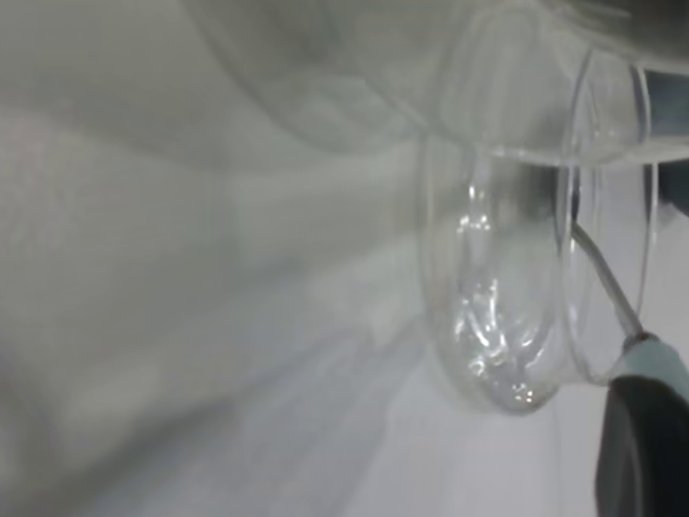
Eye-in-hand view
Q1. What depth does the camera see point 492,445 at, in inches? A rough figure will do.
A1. 8 inches

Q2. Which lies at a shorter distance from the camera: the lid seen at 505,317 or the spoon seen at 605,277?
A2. The lid

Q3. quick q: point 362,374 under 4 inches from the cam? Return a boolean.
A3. False

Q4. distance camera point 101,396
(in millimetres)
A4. 104 millimetres

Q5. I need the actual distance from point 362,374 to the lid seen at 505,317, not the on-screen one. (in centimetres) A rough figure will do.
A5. 6 centimetres

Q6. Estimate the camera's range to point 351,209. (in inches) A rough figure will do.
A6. 6 inches

